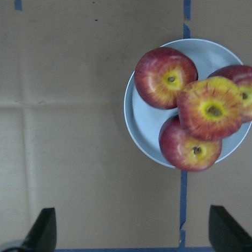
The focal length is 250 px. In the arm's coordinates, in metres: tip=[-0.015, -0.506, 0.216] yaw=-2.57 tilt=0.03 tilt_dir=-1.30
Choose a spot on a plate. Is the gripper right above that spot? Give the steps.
Plate: pixel (140, 122)
Going straight down, the gripper lands at: (120, 150)
Error right in the picture ≈ 0.030 m
Error up in the picture ≈ 0.043 m
Picture right, in the arm's axes = (cos(yaw), sin(yaw)) = (cos(-2.57), sin(-2.57)) = (-0.841, -0.541)
Picture up, in the arm's axes = (-sin(yaw), cos(yaw)) = (0.541, -0.841)
Move = error right × picture right + error up × picture up = 0.030 × (-0.841, -0.541) + 0.043 × (0.541, -0.841) = (-0.002, -0.052) m
Goal = tip + move = (-0.015, -0.506) + (-0.002, -0.052) = (-0.017, -0.558) m
Distance to move = √((-0.002)² + (-0.052)²) = 0.052 m
Lined up (within 0.02 m)? 0.052 ≥ 0.02, so no
